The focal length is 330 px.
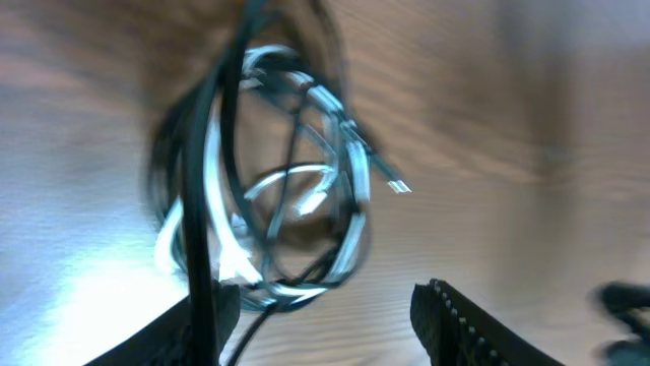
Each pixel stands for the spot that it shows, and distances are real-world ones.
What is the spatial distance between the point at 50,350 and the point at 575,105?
1.876 feet

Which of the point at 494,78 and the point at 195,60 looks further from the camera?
the point at 494,78

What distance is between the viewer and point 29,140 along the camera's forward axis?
148mm

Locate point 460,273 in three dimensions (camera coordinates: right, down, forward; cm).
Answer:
(14.8, 10.1, 36.6)

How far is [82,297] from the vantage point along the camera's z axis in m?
0.172

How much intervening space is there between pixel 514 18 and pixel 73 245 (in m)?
0.401

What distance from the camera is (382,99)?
9.99 inches

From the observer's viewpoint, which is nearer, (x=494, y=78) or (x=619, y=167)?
(x=494, y=78)

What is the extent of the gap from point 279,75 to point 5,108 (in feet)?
0.428

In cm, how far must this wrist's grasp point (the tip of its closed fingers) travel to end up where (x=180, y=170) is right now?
12.6

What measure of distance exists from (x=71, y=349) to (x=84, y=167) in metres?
0.099

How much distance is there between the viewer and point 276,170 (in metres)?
0.218

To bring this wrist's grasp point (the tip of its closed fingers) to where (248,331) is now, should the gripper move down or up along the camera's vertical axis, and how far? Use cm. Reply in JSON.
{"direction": "down", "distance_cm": 7.1}

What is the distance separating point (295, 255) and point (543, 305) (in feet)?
1.571

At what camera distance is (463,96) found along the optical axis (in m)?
0.306

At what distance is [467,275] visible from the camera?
37.4 centimetres

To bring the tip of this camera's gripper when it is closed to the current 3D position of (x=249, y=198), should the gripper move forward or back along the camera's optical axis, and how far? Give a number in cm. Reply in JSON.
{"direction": "forward", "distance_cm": 11.6}

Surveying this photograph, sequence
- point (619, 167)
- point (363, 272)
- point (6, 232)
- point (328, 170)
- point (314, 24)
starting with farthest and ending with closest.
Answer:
point (619, 167)
point (363, 272)
point (328, 170)
point (314, 24)
point (6, 232)

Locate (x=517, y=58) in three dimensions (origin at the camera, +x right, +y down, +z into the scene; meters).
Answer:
(0.197, -0.129, 0.339)

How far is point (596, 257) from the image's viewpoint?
0.610 meters

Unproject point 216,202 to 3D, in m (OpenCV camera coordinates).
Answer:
(-0.063, 0.011, 0.188)

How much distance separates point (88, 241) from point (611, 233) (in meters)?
0.815

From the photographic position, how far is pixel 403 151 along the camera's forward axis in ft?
0.912

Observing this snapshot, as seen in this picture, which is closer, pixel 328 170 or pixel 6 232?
pixel 6 232

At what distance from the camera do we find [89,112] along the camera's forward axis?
158mm

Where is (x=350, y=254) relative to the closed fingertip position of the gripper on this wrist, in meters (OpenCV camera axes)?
(0.020, 0.024, 0.175)

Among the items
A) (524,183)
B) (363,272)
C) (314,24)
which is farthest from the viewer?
(524,183)
